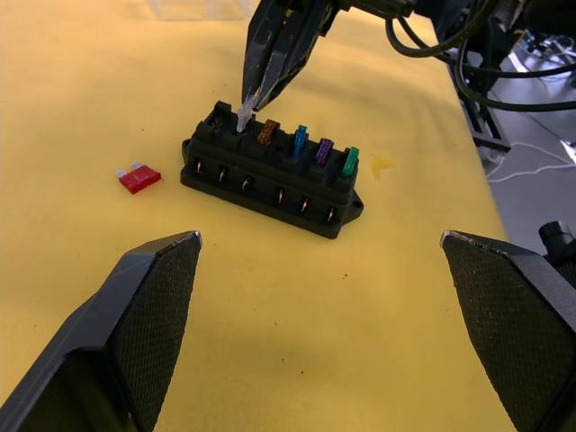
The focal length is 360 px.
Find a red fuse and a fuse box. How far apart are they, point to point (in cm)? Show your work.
Red fuse: at (139, 178), depth ≈ 19.7 cm
Fuse box: at (269, 171), depth ≈ 18.8 cm
Gap across the image ≈ 7.3 cm
Depth gap = 19.7 - 18.8 = 0.9 cm
Total distance = √(gap across the image² + depth gap²) = √(7.3² + 0.9²) = 7.4 cm
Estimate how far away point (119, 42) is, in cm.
29.4
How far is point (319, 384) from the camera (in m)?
0.149
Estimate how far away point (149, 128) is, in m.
0.234
